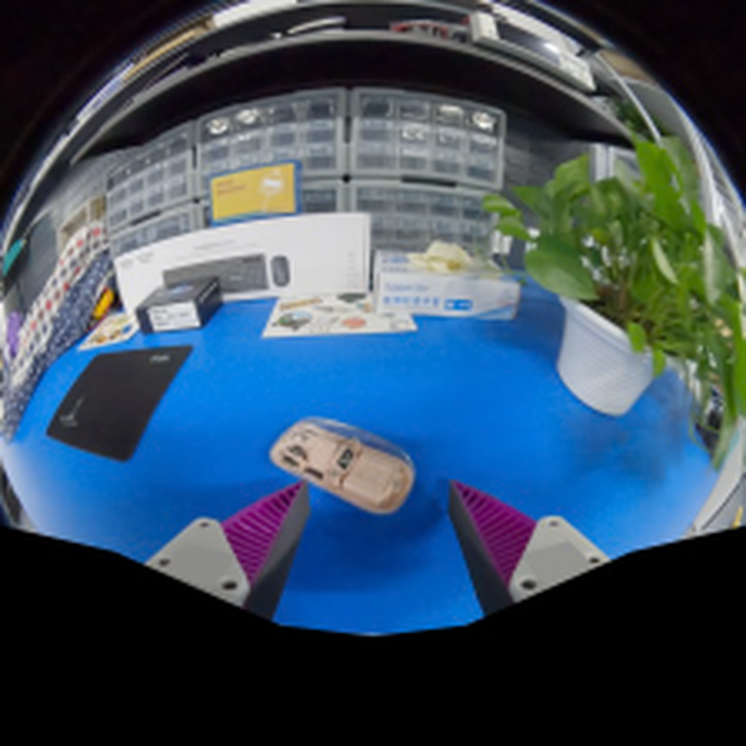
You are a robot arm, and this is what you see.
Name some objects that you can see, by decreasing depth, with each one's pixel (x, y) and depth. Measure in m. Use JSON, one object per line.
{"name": "clear plastic drawer cabinet", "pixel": [404, 218], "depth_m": 0.468}
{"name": "clear plastic drawer cabinet", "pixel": [318, 194], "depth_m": 0.428}
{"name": "sticker sheet", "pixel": [331, 314], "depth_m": 0.427}
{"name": "clear plastic drawer cabinet", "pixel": [178, 221], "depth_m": 0.416}
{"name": "small black box", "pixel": [188, 304], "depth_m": 0.370}
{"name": "yellow box", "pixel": [274, 188], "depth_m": 0.362}
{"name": "transparent computer mouse", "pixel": [368, 471], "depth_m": 0.204}

